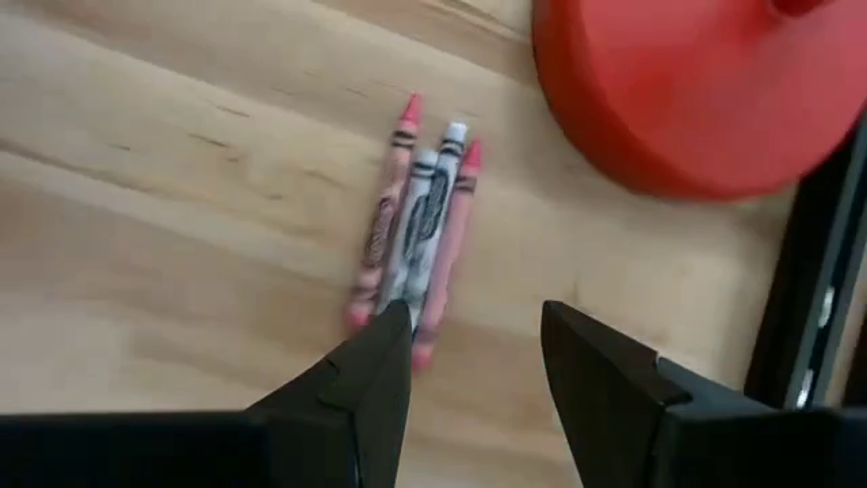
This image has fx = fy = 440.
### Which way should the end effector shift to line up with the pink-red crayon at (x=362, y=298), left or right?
From what I can see, left.

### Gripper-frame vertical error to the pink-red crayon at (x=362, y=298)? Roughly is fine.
It's 25 mm down in the gripper's frame.

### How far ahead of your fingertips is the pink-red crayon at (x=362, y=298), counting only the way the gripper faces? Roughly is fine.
About 58 mm.

